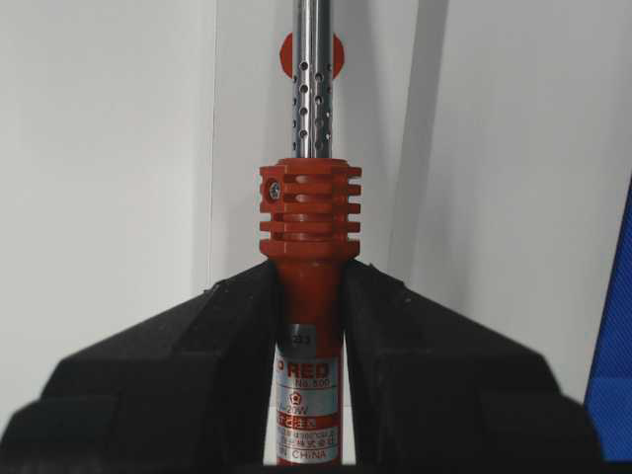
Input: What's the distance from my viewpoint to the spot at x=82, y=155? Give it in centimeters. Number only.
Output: 20.8
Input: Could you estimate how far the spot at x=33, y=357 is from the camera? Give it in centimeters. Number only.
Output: 23.0
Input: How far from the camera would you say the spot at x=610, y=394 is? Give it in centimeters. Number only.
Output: 25.2
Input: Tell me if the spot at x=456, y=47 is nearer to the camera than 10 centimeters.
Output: No.
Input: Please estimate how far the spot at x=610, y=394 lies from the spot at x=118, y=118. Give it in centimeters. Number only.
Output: 21.0
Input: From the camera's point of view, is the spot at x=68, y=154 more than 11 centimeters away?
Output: Yes.
